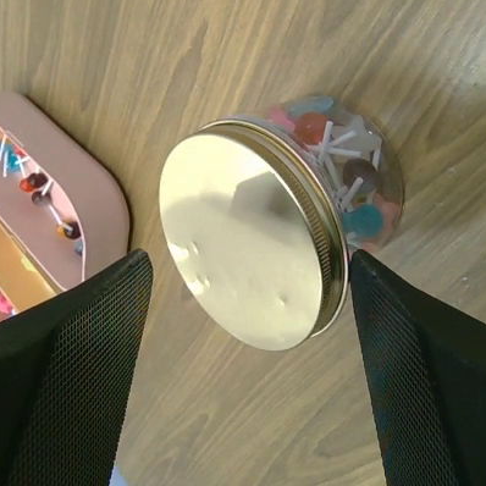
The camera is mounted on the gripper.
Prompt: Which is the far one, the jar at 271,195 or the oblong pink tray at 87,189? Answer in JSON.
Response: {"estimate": "oblong pink tray"}

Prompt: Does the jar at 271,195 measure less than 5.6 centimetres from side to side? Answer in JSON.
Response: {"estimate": false}

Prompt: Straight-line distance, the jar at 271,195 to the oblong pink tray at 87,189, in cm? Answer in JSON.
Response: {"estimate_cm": 22.2}

